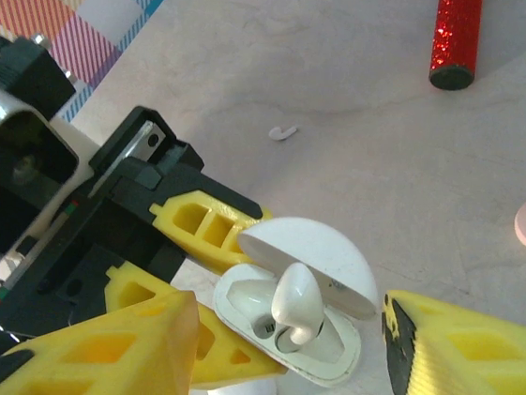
In the end effector's frame, where vertically is the lid at (x=278, y=242) compared with the gripper's line of pointing (inches)? Number only. Use signs: + is down.
-0.3
Distance from the jaw tips to the lid at (x=278, y=242) along the approach axis (inches)? Number only.
0.7
To get my fingers lined up with the lid at (x=278, y=242), which way and how far do I move sideways (inches)? Number only. Use signs: + is right.
-0.1
In this picture, how far from the camera is the white earbud at (x=297, y=305) (inches)? Number only.
3.7
